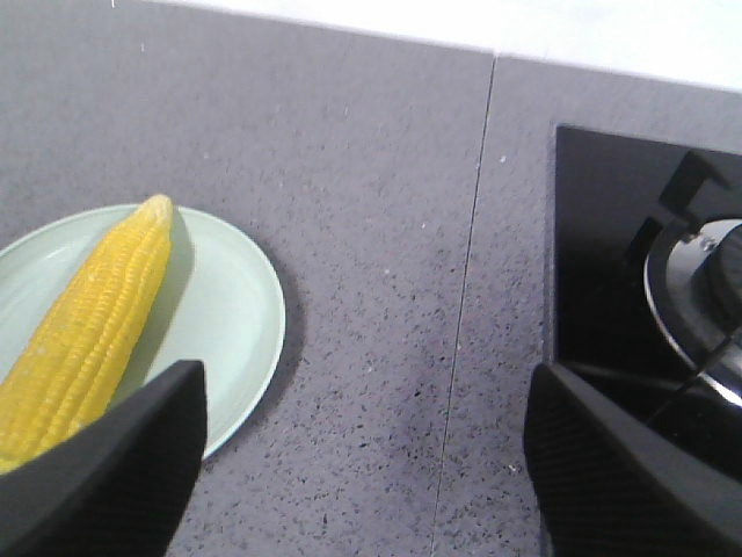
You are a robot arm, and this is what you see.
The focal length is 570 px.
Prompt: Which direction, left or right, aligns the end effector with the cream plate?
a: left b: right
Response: a

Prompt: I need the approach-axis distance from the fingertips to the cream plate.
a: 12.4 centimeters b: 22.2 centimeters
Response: b

